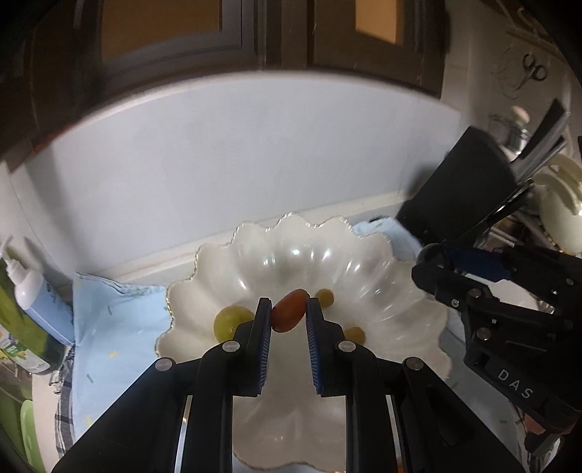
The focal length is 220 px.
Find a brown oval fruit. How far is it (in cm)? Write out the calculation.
Location: (287, 311)
Edge pixels: (279, 301), (300, 320)
Size in pixels = √((300 − 279)² + (320 − 301)²) = 28 px
Physical size ≈ 1.6 cm
Depth = focal length × physical size ÷ size in pixels = 220 × 1.6 ÷ 28 = 12.6 cm
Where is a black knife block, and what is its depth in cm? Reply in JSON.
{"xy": [471, 183], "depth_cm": 21.9}
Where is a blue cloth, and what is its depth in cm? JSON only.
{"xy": [120, 321], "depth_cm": 22.9}
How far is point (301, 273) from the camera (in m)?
0.288
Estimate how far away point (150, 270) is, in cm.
26.0
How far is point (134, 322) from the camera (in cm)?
23.2
